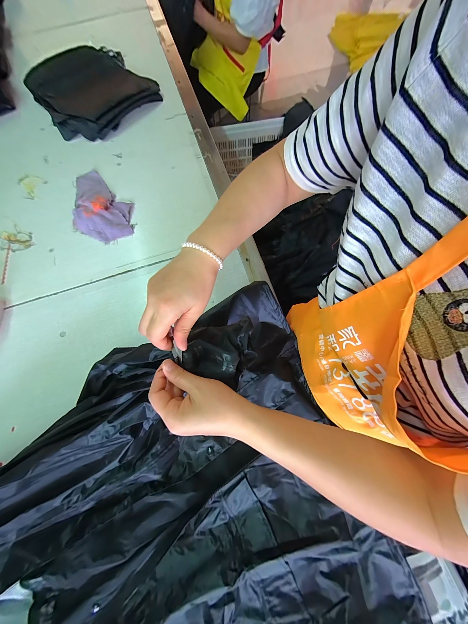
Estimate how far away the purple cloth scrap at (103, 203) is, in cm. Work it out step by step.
Edges: (96, 171), (96, 240)
Actual span: about 18.9 cm
Span in pixels = 240 - 171 = 69 px
Focal length: about 200 px
Depth = focal length * actual span / span in pixels = 200 * 18.9 / 69 = 54.8 cm
